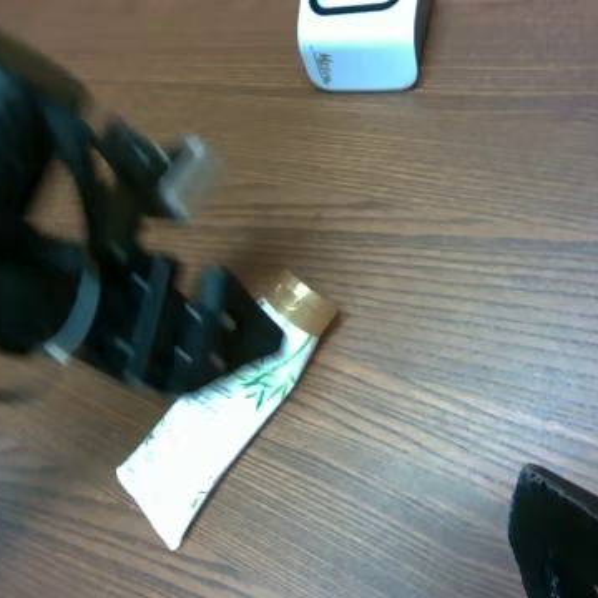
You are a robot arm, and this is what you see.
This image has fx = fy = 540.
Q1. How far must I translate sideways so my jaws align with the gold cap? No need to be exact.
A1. 4 cm to the right

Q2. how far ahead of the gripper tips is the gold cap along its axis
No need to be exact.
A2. 26 cm

